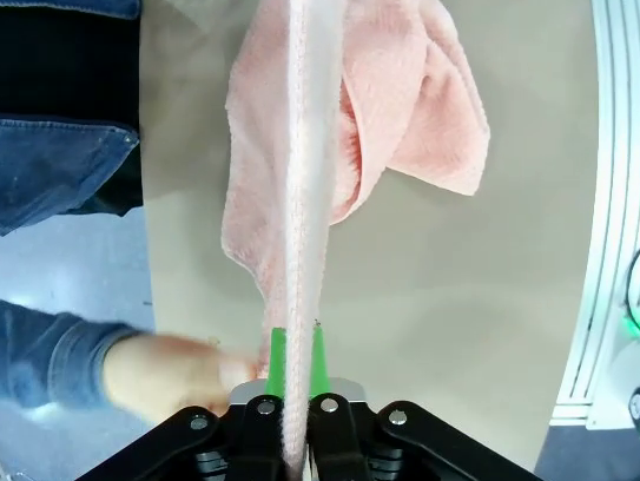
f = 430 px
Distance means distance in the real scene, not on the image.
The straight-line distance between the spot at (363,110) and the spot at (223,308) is 336 mm.
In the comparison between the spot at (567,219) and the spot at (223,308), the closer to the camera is the spot at (567,219).
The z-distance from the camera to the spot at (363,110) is 422 mm.
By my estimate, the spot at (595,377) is 615 mm from the camera.
